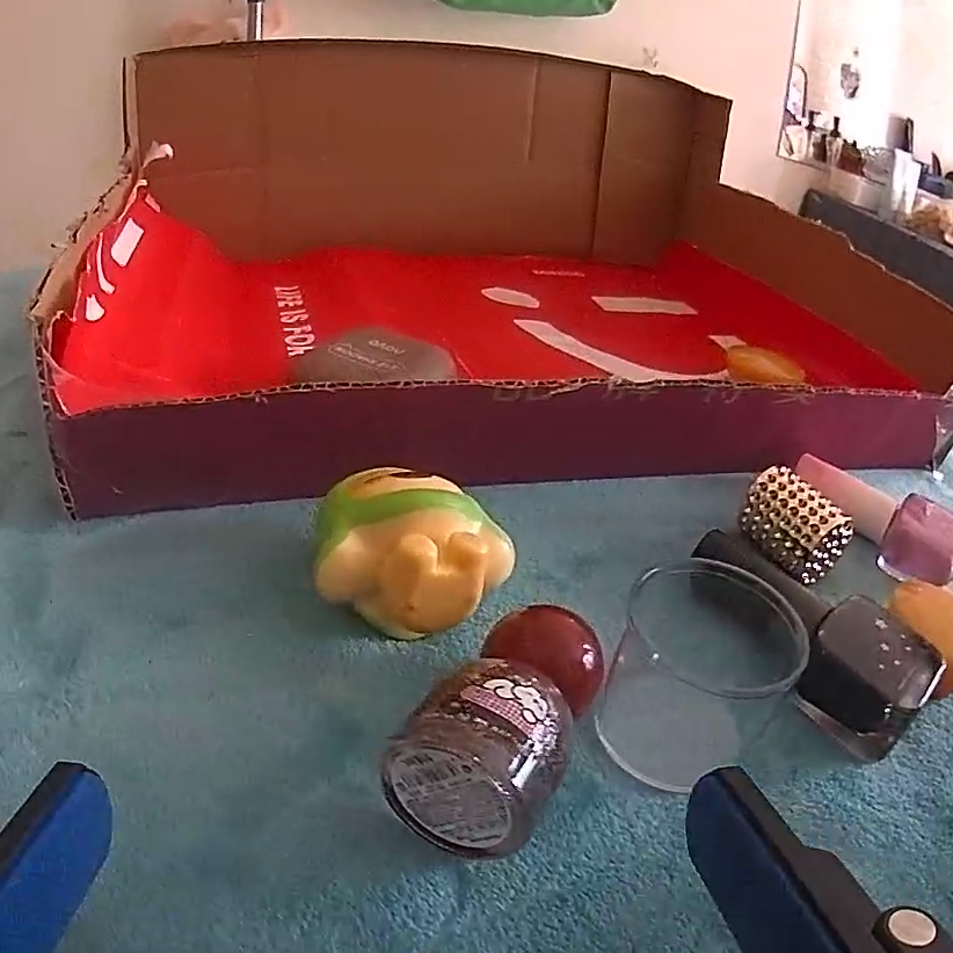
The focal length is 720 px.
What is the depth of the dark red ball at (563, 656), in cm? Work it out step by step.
True size ≈ 2.5 cm
Edges: (504, 617), (602, 682)
Size in pixels = √((602 − 504)² + (682 − 617)²) = 118 px
Depth = focal length × true size / size in pixels = 720 × 2.5 / 118 = 15.3 cm
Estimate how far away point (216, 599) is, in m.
0.174
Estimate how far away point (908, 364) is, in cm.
26.6
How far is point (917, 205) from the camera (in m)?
1.066
